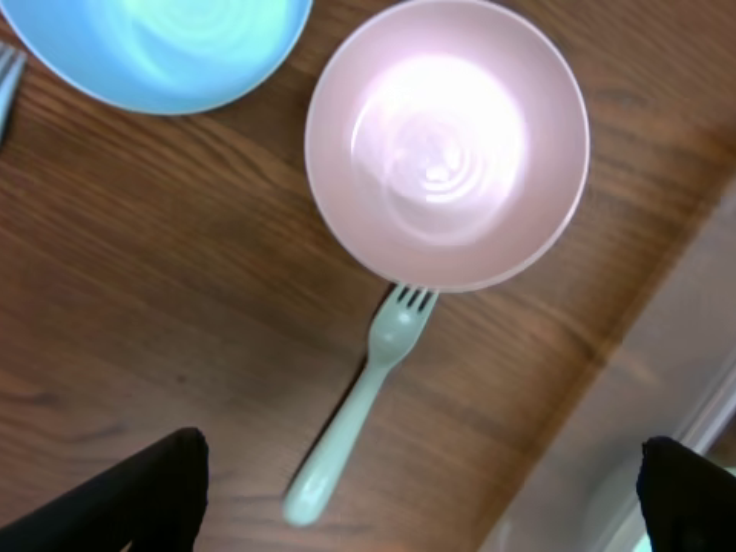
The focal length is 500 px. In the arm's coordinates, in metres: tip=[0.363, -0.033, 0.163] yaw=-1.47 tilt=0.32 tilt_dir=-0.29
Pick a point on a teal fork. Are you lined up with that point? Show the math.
Teal fork: at (404, 312)
Where the gripper would land: (386, 288)
Offset right in the image: about 0.008 m
Offset up in the image: about -0.011 m
Image right, in the arm's axes = (cos(yaw), sin(yaw)) = (cos(-1.47), sin(-1.47)) = (0.101, -0.995)
Image up, in the arm's axes = (-sin(yaw), cos(yaw)) = (0.995, 0.101)
Move = offset right * image right + offset up * image up = 0.008 * (0.101, -0.995) + (-0.011) * (0.995, 0.101) = (-0.010, -0.009) m
Target = tip + move = (0.363, -0.033) + (-0.010, -0.009) = (0.353, -0.042) m
Distance to move = sqrt((-0.010)^2 + (-0.009)^2) = 0.013 m
Lined up (within 0.02 m)? 0.013 < 0.02, so yes
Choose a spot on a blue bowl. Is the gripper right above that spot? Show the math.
Blue bowl: at (161, 55)
Where the gripper would land: (386, 288)
Offset right in the image: about -0.104 m
Offset up in the image: about 0.112 m
Image right, in the arm's axes = (cos(yaw), sin(yaw)) = (cos(-1.47), sin(-1.47)) = (0.101, -0.995)
Image up, in the arm's axes = (-sin(yaw), cos(yaw)) = (0.995, 0.101)
Move = offset right * image right + offset up * image up = -0.104 * (0.101, -0.995) + 0.112 * (0.995, 0.101) = (0.101, 0.115) m
Target = tip + move = (0.363, -0.033) + (0.101, 0.115) = (0.464, 0.082) m
Distance to move = sqrt(0.101^2 + 0.115^2) = 0.153 m
Lined up (within 0.02 m)? 0.153 >= 0.02, so no
